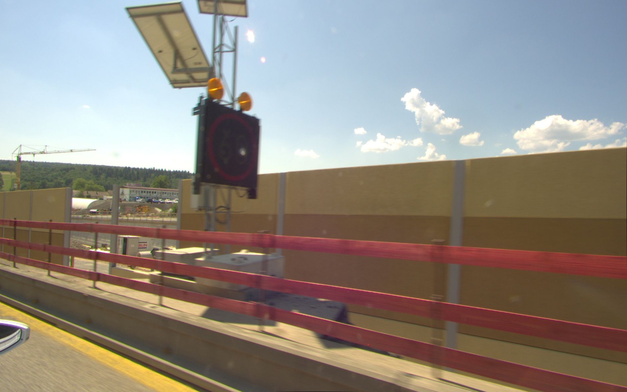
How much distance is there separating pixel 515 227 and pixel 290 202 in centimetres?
577

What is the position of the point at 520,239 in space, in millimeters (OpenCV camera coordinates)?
(4234, 733, 6561)

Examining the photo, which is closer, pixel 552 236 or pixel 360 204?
pixel 552 236

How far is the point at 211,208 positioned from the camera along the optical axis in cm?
632

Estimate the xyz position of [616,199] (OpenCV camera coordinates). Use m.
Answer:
(5.51, -0.04, 5.83)

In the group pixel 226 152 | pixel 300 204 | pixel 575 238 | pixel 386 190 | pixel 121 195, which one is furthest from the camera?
pixel 121 195

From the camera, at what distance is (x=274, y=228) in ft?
32.7

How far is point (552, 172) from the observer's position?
20.8 ft

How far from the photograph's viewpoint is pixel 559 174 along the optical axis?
628 cm

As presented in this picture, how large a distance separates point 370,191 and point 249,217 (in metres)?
4.24

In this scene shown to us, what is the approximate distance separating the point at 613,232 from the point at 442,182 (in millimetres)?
3079

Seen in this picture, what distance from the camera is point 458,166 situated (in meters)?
7.25

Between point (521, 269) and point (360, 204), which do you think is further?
point (360, 204)

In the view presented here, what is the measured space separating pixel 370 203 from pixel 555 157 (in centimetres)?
398

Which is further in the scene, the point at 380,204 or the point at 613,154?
the point at 380,204

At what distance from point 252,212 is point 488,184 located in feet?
22.4

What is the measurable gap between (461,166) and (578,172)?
206cm

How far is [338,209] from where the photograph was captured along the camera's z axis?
8.83m

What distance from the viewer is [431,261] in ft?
24.5

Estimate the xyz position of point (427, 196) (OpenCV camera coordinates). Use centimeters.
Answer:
(268, -12, 758)

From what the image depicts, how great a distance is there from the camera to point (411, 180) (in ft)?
25.5

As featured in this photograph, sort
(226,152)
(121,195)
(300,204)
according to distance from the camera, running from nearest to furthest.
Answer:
1. (226,152)
2. (300,204)
3. (121,195)

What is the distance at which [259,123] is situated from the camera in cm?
632
